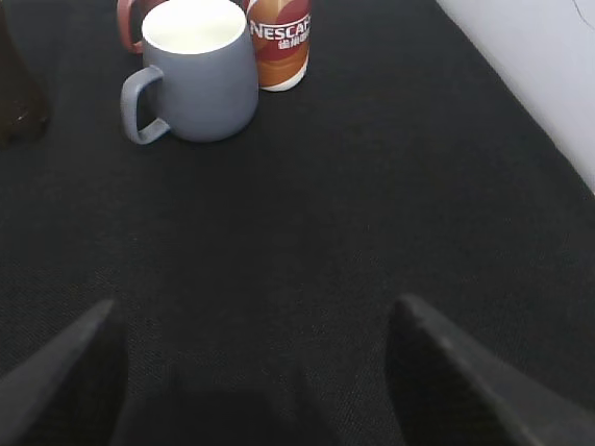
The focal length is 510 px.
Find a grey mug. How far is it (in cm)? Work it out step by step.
Pixel: (197, 73)
Opposite edges: (135, 73), (256, 69)
Size in the image = sqrt((256 - 135)^2 + (73 - 69)^2) = 121 px
Physical size ≈ 8.1 cm
Depth = focal length * physical size / size in the image = 510 * 8.1 / 121 = 34.1 cm
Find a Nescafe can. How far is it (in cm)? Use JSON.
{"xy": [279, 43], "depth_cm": 36.4}
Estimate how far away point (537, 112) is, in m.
0.36
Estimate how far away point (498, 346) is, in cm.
26.4
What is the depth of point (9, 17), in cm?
45.8
